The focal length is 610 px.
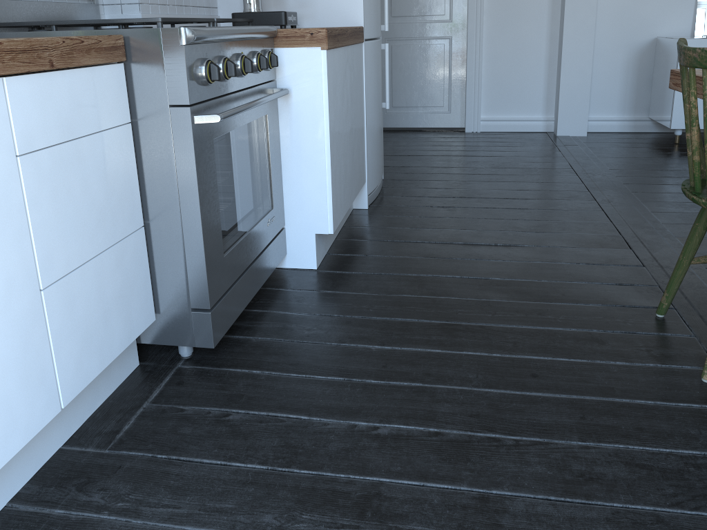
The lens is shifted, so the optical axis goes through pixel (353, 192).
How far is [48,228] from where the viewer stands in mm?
1192

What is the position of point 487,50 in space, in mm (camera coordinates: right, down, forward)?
(1077, -1138, 4875)

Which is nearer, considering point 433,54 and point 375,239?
point 375,239

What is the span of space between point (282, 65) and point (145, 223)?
80 cm

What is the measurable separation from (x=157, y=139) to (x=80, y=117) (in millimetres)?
234

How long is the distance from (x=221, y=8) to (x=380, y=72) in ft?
2.81

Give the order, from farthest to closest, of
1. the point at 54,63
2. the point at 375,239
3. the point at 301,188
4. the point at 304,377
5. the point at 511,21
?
the point at 511,21
the point at 375,239
the point at 301,188
the point at 304,377
the point at 54,63

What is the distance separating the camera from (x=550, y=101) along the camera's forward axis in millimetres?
4896

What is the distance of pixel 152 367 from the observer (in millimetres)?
1656

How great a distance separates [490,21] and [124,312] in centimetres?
407

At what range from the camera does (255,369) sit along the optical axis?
5.36 feet

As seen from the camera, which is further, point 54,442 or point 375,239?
point 375,239

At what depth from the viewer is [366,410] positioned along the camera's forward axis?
1446 millimetres

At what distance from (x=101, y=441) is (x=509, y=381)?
3.22ft

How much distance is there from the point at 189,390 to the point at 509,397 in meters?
0.80

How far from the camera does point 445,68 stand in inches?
198

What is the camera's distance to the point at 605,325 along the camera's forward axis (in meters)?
1.81

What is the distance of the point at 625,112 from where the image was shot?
190 inches

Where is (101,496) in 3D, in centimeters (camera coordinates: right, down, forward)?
(-50, 60, 120)

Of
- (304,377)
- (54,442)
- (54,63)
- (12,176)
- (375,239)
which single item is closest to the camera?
(12,176)

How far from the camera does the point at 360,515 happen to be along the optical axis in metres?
1.14

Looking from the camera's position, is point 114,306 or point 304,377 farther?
point 304,377

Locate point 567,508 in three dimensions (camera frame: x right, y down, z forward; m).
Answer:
(0.40, 0.59, 1.14)
